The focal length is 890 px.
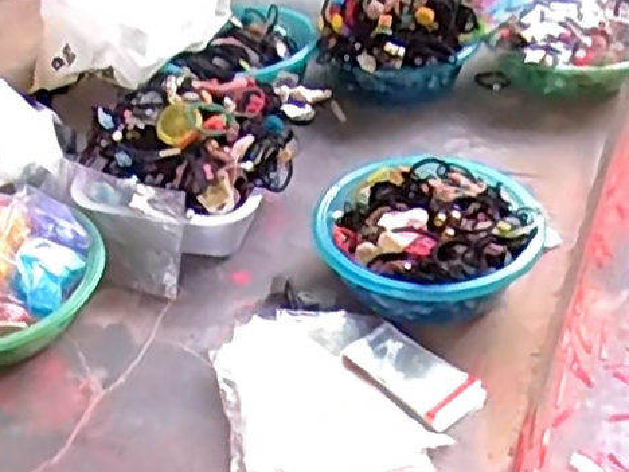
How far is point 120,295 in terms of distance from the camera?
942mm

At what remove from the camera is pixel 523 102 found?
1.276 m

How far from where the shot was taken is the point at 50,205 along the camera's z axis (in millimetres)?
913

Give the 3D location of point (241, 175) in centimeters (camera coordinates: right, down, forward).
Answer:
(-7.9, -6.5, 95.8)

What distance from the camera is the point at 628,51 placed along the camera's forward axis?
47.48 inches

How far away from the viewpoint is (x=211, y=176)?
3.101ft

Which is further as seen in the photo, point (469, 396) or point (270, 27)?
point (270, 27)

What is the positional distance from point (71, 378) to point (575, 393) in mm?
598

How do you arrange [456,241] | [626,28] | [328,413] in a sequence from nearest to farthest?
[328,413] < [456,241] < [626,28]

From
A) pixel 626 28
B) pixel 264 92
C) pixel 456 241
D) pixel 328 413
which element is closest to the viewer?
pixel 328 413

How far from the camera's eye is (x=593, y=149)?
115.3cm

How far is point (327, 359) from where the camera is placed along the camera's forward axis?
0.852 m

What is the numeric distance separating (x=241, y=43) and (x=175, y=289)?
445mm

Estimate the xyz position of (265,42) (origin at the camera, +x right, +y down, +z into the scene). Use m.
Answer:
(-0.070, -0.274, 1.274)

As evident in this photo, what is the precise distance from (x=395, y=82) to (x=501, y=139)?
0.160 metres

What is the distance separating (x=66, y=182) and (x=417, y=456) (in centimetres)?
48.3

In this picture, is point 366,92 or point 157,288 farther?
point 366,92

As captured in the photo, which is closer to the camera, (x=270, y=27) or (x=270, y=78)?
(x=270, y=78)

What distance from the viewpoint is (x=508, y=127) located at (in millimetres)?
1228

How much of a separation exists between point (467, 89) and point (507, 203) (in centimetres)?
40.7

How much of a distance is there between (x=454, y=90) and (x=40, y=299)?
0.677m

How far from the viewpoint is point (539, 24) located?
121.5 centimetres

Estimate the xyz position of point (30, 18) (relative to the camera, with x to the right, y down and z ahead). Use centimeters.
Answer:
(-48.7, -37.3, 151.4)
